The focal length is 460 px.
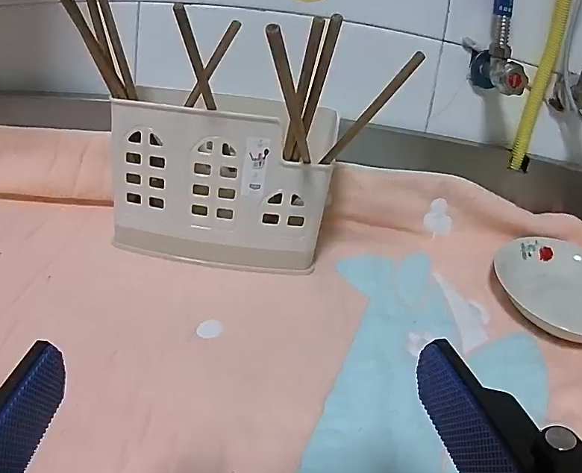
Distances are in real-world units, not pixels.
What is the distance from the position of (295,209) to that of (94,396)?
22.4cm

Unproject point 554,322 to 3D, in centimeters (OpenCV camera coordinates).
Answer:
(25.5, 8.3, 38.5)

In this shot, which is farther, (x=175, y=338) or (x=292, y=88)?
(x=175, y=338)

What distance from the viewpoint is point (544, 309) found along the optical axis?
409 millimetres

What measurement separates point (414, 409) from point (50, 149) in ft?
1.443

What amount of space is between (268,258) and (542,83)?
1.230 feet

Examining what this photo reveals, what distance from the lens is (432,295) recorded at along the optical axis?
1.397 feet

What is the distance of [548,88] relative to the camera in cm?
47.6

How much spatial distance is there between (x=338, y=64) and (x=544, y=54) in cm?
24.9

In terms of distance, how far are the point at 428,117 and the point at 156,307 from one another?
35.8 centimetres

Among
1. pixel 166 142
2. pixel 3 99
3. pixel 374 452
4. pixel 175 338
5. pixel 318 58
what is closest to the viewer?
pixel 374 452

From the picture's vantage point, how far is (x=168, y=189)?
0.383 metres

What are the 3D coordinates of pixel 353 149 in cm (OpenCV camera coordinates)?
(6.8, -9.3, 48.6)

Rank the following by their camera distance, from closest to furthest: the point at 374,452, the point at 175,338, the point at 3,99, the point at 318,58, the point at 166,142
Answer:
the point at 374,452 → the point at 318,58 → the point at 175,338 → the point at 166,142 → the point at 3,99

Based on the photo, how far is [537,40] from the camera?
449mm

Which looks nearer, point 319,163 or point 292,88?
point 292,88

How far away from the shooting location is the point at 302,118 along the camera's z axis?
1.079ft

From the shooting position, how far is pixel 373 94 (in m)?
0.483

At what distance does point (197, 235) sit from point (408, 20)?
316 millimetres

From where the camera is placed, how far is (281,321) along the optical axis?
1.188ft

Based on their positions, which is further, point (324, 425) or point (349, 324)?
point (349, 324)

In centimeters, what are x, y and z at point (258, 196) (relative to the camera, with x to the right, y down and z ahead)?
(-2.7, -3.4, 38.6)

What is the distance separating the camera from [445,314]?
402 millimetres
